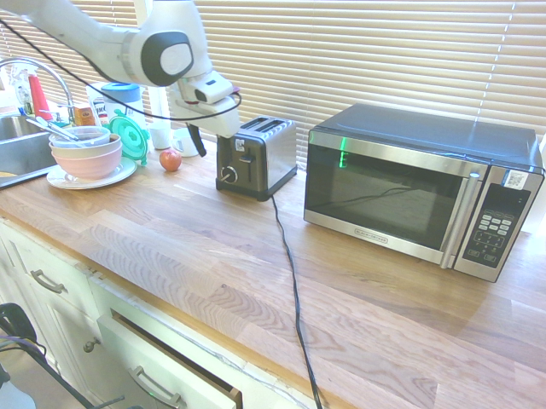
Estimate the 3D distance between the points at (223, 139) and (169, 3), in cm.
26.2
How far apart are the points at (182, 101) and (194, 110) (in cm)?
4.2
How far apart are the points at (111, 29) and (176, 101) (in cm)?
20.1
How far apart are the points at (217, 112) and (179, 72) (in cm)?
10.4
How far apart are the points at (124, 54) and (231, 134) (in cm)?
23.1
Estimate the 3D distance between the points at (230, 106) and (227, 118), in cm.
2.5
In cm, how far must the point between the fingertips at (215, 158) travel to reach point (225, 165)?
5.0
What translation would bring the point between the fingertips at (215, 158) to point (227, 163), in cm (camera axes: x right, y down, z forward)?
3.4, 1.5, -3.5
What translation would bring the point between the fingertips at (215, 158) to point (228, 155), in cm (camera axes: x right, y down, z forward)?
3.7, -0.1, -4.7
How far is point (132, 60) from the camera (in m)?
0.551
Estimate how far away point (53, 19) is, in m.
0.499
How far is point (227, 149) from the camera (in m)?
0.760
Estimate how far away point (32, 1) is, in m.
0.394
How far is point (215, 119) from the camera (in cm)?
69.2
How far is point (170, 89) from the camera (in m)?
0.747
